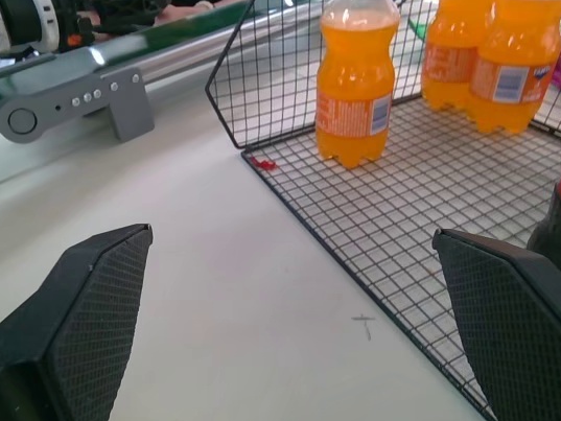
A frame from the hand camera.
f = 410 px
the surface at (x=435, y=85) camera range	419 mm
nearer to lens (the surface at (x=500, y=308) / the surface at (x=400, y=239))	the surface at (x=500, y=308)
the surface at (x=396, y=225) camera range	308 mm
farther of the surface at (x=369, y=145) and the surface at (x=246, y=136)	the surface at (x=246, y=136)
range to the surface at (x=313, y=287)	267 mm
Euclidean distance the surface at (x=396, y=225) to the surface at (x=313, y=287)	85 mm
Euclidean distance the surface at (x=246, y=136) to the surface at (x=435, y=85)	194 mm
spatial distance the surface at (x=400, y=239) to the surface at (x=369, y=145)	93 mm
